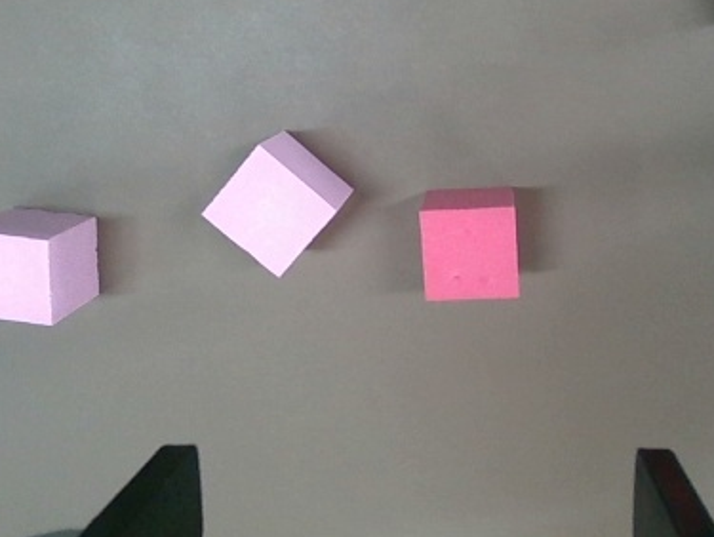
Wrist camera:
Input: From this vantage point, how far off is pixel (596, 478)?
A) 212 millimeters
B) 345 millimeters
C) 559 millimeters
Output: C
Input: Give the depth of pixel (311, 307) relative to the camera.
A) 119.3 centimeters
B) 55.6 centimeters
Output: B
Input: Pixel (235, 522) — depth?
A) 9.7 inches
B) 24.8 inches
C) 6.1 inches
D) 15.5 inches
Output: B
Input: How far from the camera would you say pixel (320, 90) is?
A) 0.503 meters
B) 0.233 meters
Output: A
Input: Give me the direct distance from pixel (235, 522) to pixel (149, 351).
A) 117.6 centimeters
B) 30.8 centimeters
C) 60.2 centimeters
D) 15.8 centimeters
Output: D
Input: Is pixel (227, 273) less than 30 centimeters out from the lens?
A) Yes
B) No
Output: B
